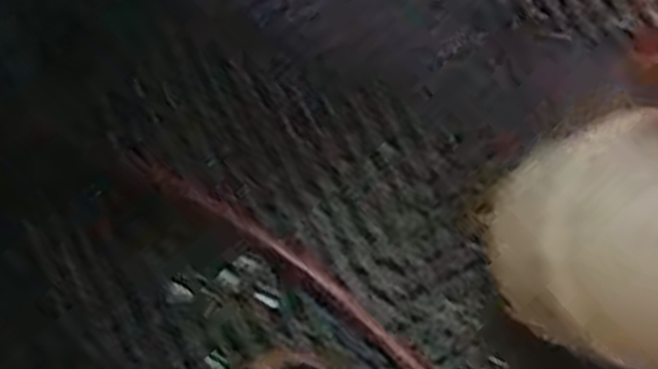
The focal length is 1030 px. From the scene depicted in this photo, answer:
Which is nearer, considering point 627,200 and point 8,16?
point 627,200

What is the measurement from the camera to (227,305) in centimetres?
56.6

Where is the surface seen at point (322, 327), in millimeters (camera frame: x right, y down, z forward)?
(-4, 78, 563)

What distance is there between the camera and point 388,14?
1.989 ft

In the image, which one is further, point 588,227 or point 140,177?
point 140,177

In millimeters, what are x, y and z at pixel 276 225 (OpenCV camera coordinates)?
(-29, 23, 581)

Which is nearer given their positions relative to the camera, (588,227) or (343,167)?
(588,227)

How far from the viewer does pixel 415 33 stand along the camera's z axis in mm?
604

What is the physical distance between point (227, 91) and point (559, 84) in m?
0.191

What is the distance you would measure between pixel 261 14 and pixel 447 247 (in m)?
0.171

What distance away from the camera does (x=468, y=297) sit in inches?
22.51

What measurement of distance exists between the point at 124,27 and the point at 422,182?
188mm

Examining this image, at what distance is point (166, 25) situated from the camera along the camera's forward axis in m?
0.593

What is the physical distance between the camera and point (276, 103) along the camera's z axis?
598 millimetres

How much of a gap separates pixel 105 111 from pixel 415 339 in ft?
0.695

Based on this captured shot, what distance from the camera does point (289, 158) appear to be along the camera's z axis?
0.594 m

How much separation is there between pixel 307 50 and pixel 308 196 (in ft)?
0.279

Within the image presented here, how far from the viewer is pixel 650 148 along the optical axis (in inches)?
16.14

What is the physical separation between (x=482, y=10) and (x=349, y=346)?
211 mm

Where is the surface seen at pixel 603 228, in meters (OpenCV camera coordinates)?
(0.111, 0.018, 0.414)

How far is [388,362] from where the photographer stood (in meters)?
0.554
